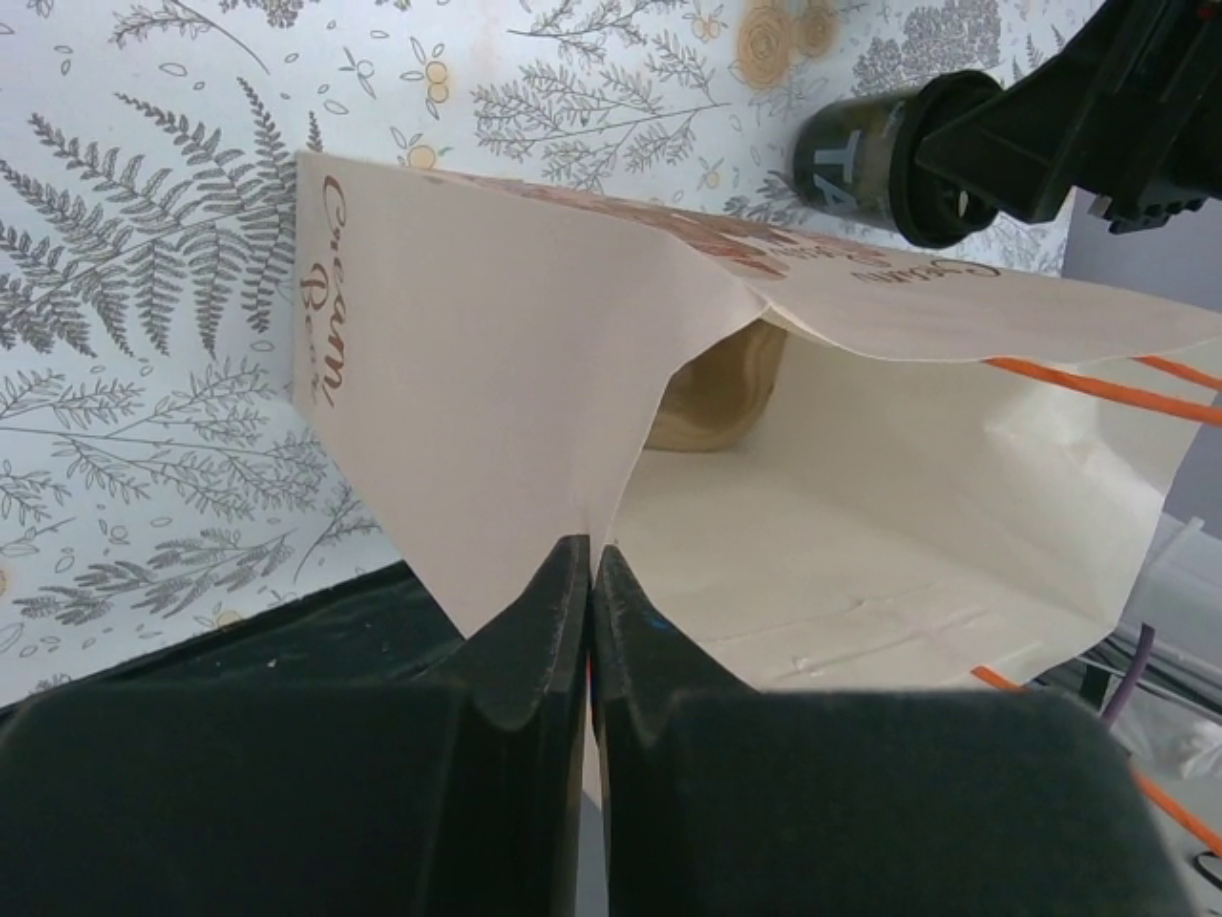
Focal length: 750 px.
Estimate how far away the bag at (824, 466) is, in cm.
28.4
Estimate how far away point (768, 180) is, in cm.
45.0
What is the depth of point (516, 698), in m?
0.073
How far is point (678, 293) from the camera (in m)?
0.126
